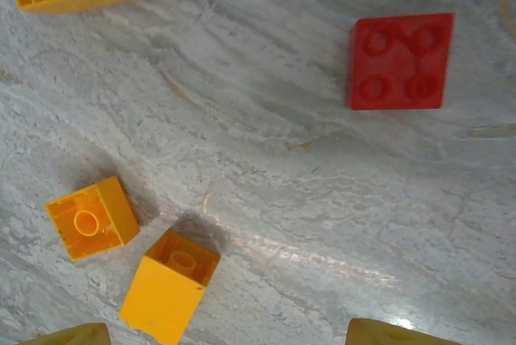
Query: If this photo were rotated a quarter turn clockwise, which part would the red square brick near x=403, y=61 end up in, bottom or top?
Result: Bottom
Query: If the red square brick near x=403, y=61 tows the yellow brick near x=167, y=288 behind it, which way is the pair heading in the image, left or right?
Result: Right
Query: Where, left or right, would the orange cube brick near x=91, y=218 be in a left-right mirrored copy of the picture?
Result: Right
